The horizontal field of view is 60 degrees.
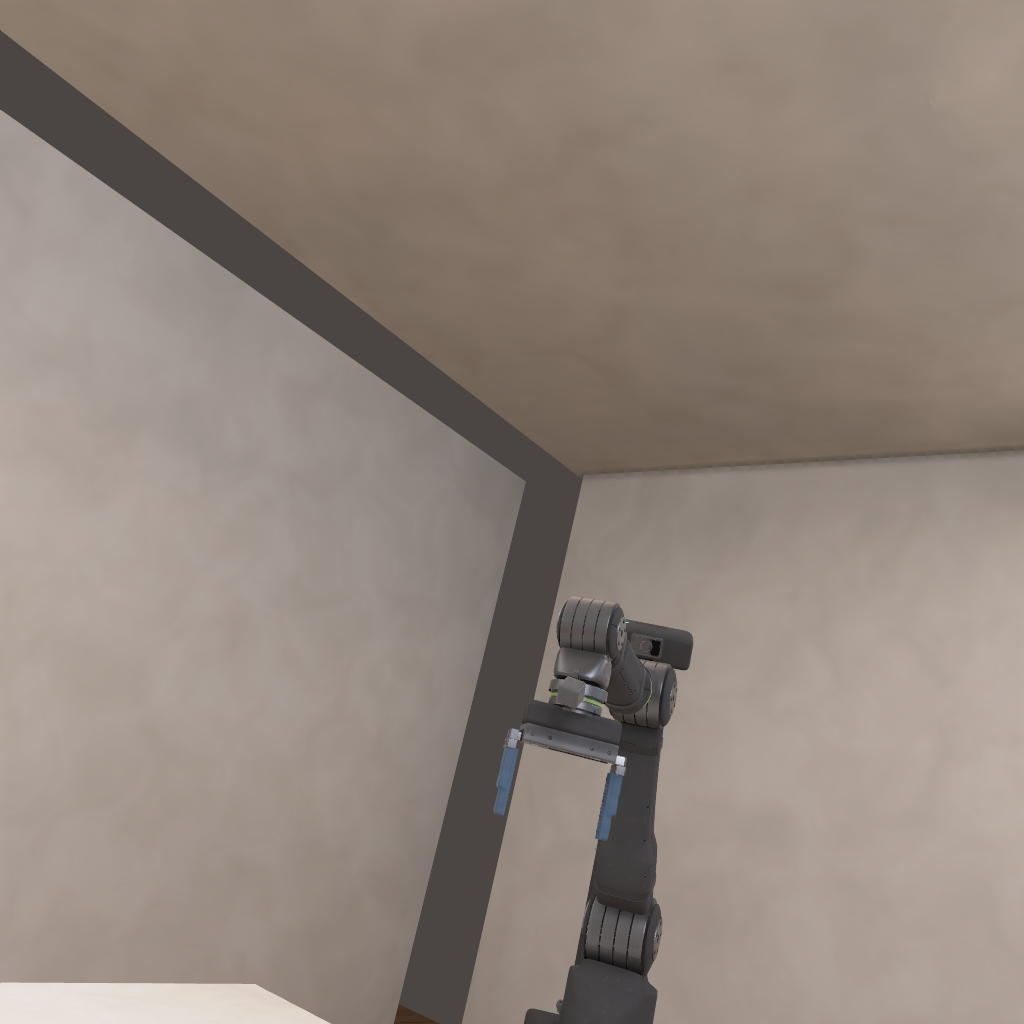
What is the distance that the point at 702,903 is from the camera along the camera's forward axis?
368.6 cm

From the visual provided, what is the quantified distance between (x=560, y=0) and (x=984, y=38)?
97.1 cm

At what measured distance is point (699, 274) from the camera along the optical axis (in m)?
3.031

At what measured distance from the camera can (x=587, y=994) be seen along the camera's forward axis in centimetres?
142.4

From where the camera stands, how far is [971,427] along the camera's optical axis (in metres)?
3.557

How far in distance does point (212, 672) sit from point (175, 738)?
29.2 centimetres

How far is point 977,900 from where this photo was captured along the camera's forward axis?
3124mm

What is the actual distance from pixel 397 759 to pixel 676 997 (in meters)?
1.677

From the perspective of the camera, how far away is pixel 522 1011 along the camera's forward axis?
397.2 centimetres

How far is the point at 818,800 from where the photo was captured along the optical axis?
3.571 metres

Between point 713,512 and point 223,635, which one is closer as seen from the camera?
point 223,635

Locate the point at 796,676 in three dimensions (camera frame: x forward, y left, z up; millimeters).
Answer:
(3822, -1228, -710)

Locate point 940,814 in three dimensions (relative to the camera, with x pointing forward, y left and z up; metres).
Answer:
(3.296, -1.594, -1.125)

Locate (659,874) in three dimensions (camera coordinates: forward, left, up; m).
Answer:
(3.842, -0.640, -1.572)

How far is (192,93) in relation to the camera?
108.83 inches

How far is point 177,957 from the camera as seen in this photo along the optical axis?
11.530 ft

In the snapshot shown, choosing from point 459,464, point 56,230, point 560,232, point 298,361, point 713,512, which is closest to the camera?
point 560,232

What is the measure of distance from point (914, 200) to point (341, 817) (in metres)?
3.453

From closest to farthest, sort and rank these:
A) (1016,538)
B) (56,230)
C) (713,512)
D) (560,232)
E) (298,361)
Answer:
(560,232) < (56,230) < (1016,538) < (298,361) < (713,512)

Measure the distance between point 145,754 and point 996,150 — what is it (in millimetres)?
3447

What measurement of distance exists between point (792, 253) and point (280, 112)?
1667 millimetres

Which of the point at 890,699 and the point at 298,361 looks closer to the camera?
the point at 890,699

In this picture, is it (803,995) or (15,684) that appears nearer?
(15,684)
